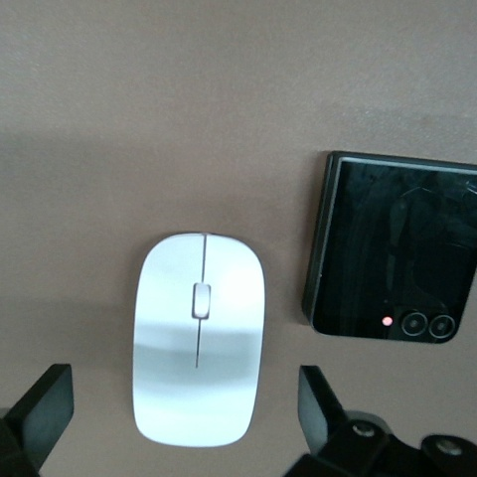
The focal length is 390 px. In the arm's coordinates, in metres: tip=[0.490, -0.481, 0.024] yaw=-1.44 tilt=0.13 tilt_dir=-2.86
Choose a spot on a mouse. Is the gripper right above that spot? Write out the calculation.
Mouse: pixel (199, 339)
Where the gripper would land: (186, 379)
Gap right in the image ≈ 0.006 m
Gap up in the image ≈ 0.020 m
Image right, in the arm's axes = (cos(yaw), sin(yaw)) = (cos(-1.44), sin(-1.44)) = (0.130, -0.991)
Image up, in the arm's axes = (-sin(yaw), cos(yaw)) = (0.991, 0.130)
Move = gap right × image right + gap up × image up = 0.006 × (0.130, -0.991) + 0.020 × (0.991, 0.130) = (0.021, -0.003) m
Goal = tip + move = (0.490, -0.481) + (0.021, -0.003) = (0.511, -0.484) m
Length of the move = √(0.021² + (-0.003)²) = 0.021 m
Lined up (within 0.02 m)? 0.021 ≥ 0.02, so no
